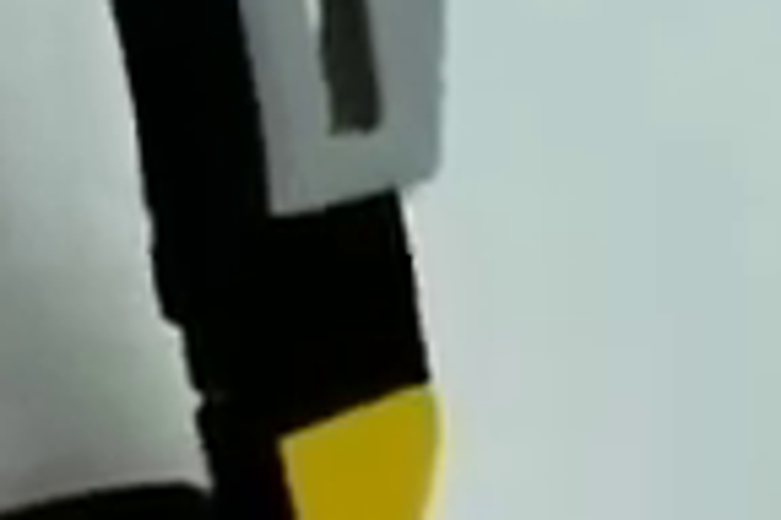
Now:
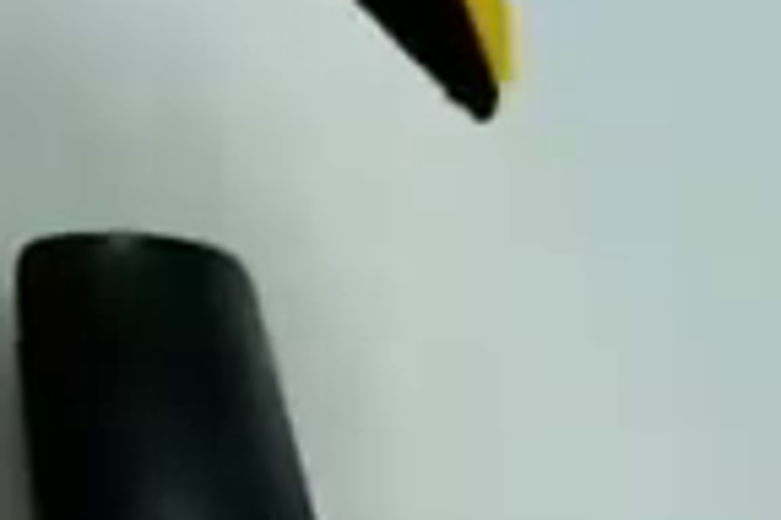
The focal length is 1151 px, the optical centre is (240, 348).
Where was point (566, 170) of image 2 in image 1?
[579, 307]
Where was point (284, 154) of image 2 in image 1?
hidden
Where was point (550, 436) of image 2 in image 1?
out of view
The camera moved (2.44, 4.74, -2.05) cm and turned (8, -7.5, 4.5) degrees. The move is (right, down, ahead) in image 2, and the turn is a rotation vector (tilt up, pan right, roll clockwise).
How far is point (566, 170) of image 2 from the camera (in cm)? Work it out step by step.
In image 1: (579, 307)
Lens distortion: too large to triangulate
Depth by eye: about 20.8 cm
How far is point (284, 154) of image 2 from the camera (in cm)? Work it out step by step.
In image 1: hidden, so can't triangulate
Depth by eye: about 20.7 cm
